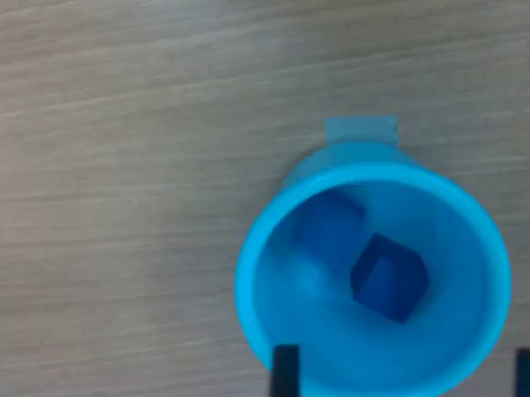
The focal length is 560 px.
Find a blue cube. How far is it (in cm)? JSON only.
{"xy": [389, 277], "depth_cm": 25.1}
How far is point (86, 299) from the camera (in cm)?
29.3
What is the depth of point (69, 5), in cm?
25.0
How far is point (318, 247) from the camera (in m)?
0.260
